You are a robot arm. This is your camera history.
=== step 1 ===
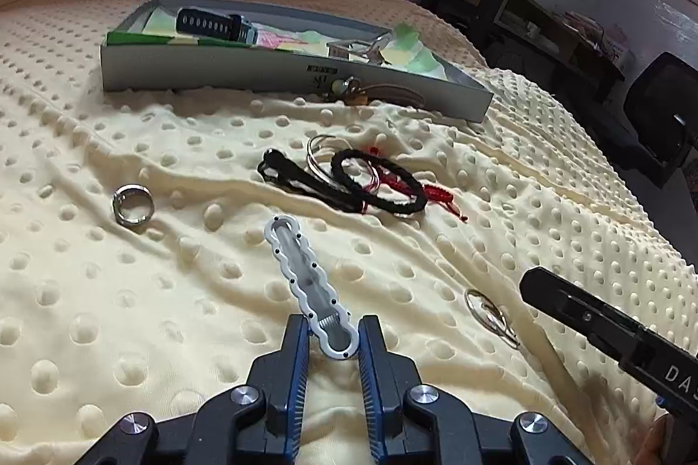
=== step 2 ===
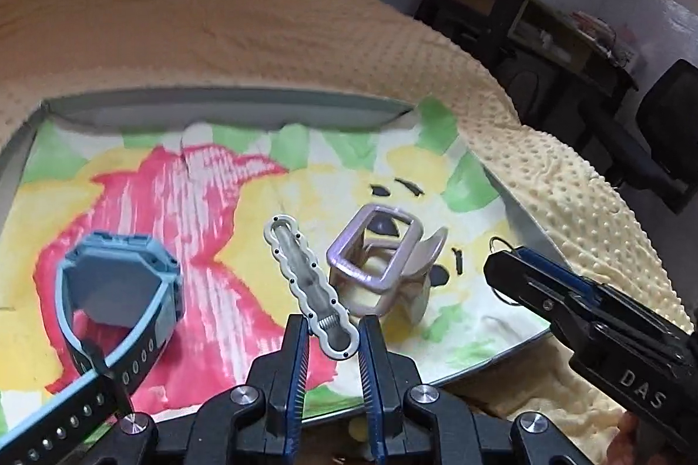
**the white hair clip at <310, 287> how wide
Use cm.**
Looks like 1.3 centimetres.

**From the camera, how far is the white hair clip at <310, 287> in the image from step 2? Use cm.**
It's about 12.6 centimetres away.

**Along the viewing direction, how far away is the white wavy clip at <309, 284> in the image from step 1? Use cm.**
About 12.6 centimetres.

